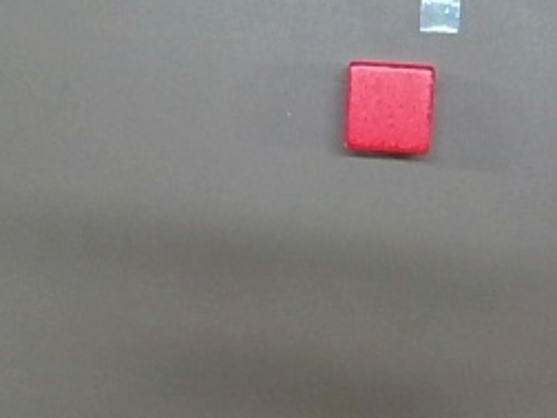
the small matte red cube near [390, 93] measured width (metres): 0.047
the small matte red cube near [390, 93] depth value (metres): 0.481
